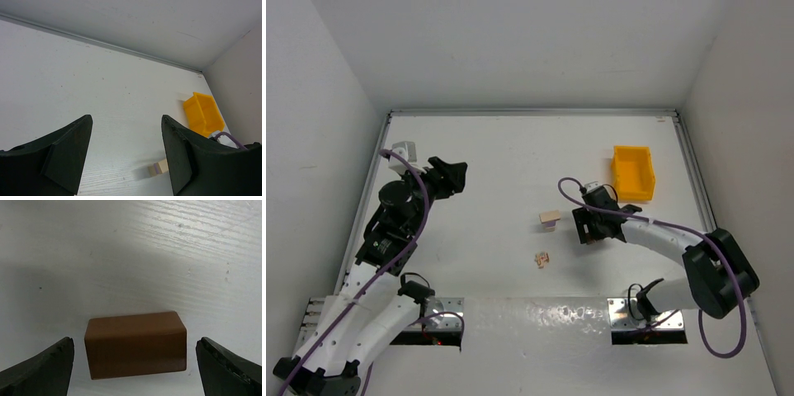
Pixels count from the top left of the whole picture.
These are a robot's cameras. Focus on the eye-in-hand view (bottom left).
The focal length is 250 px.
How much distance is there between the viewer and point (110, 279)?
0.518 feet

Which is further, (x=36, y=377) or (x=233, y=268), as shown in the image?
(x=233, y=268)

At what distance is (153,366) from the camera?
14.4 cm

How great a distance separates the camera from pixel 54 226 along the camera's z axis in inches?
5.78

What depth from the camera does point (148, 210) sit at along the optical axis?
146 mm

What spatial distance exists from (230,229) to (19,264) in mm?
132

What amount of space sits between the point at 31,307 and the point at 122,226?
78 mm

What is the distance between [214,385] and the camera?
11.3 centimetres

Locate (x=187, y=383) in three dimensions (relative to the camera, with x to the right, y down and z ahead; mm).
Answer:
(43, 66, 186)

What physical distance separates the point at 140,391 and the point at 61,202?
0.142 m

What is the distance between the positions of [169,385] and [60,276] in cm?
11.3

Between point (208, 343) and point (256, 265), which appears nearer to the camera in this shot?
point (208, 343)

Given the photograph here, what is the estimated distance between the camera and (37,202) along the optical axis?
0.142 metres

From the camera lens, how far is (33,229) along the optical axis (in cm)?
14.7

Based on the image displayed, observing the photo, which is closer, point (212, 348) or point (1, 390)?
point (1, 390)

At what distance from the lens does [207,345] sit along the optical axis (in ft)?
0.412

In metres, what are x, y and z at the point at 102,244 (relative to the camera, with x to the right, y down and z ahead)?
(-0.017, -0.032, 0.151)
